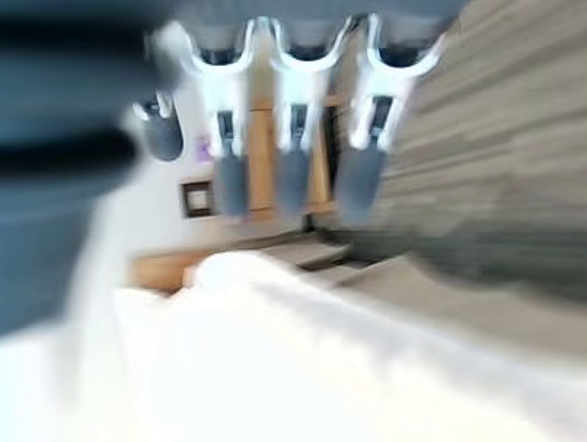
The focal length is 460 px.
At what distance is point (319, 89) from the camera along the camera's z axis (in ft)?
0.459

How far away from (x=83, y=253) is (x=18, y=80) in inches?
2.89

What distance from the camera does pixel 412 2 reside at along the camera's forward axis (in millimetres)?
87

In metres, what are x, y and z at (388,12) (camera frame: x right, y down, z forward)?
(0.017, -0.038, 0.090)

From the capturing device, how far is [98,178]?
75 mm

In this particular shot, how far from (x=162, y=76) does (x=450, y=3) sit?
0.054 metres

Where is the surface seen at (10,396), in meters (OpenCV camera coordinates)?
(-0.084, 0.052, 0.126)

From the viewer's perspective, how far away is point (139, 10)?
6.4 cm

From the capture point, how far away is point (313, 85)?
13.8 cm

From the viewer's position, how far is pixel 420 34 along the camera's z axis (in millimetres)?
108

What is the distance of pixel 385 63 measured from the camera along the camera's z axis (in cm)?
12.2

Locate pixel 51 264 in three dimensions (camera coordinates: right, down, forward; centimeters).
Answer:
(-4.7, 0.9, 8.4)

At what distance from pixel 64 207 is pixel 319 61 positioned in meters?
0.083

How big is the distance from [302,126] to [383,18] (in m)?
0.052

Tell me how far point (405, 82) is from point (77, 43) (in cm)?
8.8

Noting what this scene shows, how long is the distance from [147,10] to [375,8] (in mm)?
42

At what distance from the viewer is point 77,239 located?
3.69 inches

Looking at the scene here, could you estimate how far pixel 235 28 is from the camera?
0.117 metres
